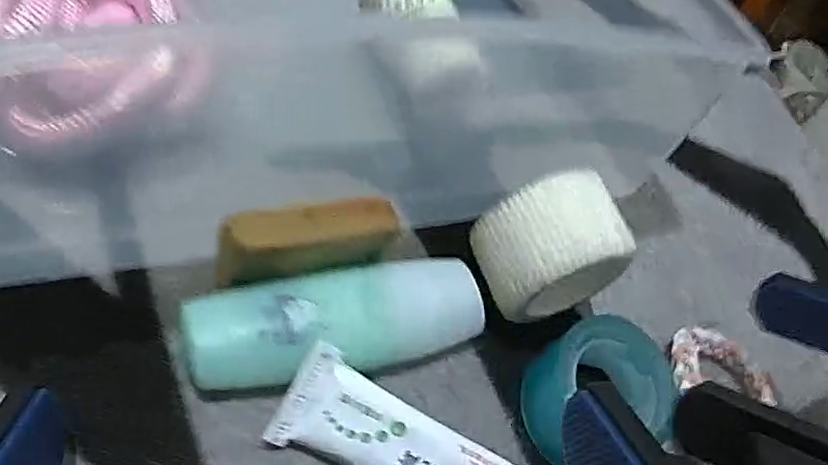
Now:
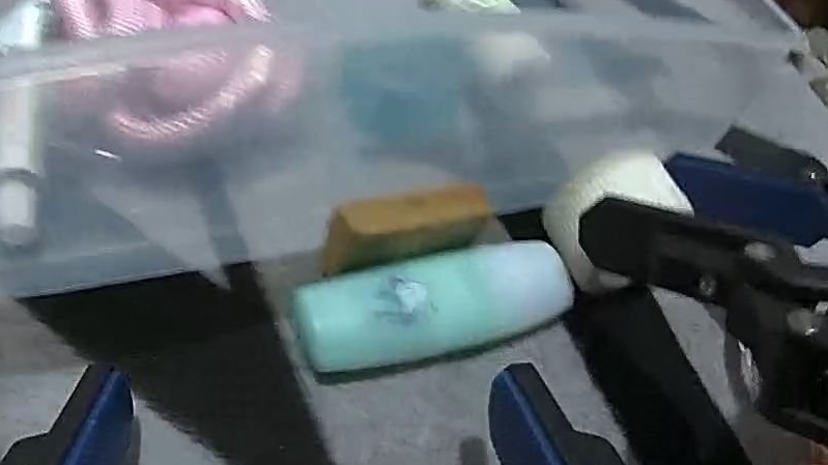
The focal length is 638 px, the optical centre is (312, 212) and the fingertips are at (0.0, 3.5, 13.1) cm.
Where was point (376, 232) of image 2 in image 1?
[266, 246]
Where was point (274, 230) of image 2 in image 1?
[170, 236]
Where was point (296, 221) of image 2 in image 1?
[195, 228]
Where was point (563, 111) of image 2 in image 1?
[500, 120]
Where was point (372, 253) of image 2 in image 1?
[263, 267]
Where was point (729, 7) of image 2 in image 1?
[696, 17]
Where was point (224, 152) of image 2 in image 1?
[125, 153]
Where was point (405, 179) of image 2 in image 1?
[313, 188]
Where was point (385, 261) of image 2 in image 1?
[277, 276]
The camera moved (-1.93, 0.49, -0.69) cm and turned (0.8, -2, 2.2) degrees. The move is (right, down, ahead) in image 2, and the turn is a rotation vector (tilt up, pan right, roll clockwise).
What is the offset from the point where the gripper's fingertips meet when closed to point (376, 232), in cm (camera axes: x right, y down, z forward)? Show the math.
Match in image 1: (266, 246)
Lens distortion: small
With the camera's turn undone = (266, 246) rotated by (-0.8, 2, -2.2) degrees = (290, 256)
Disparity in x = 290 - 376 = -86 px
Pixels from centre = 290 - 312 = -22 px
Depth = (focal length * move right - pixels from centre * move ahead) / disparity = (638 * (-1.93) - (-22) * (-0.69)) / (-86) = (-1231.34 - 15.18) / (-86) = -1246.52 / (-86) = 14.5 cm
Right of the camera = (x - centre x) * depth / focal length = (376 - 312) * 14.5 / 638 = 1.5 cm
Down from the camera = (y - centre y) * depth / focal length = (232 - 212) * 14.5 / 638 = 0.5 cm
Offset = (right, down, depth) - fingertips = (1.5, 0.5, 14.5) - (0.0, 3.5, 13.1) = (1.5, -3.0, 1.4) cm
If I closed now, would that point be between the fingertips? no
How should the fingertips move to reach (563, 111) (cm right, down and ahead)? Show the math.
Match in image 1: (500, 120)
Lens distortion: too large to triangulate
Depth by eye ~ 14.4 cm
Right of the camera ~ 6.0 cm
Down from the camera ~ -2.4 cm
Offset = (right, down, depth) - fingertips = (6.0, -2.4, 14.4) - (0.0, 3.5, 13.1) = (6.0, -5.9, 1.3) cm
If I closed now, would that point be between the fingertips? no
